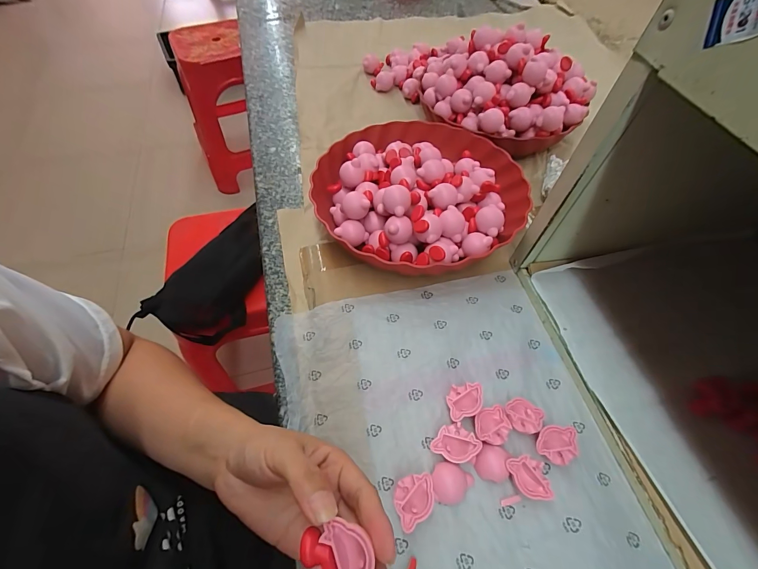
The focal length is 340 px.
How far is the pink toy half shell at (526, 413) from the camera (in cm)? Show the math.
Opposite edges: (505, 414), (544, 414)
Physical span ≈ 3.2 cm
Apparent span = 544 - 505 = 39 px
Distance from the camera = focal length * physical span / apparent span = 340 * 3.2 / 39 = 27.9 cm
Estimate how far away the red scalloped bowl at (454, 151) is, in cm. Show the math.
Opposite edges: (308, 197), (531, 197)
Physical span ≈ 26.0 cm
Apparent span = 531 - 308 = 223 px
Distance from the camera = focal length * physical span / apparent span = 340 * 26.0 / 223 = 39.6 cm
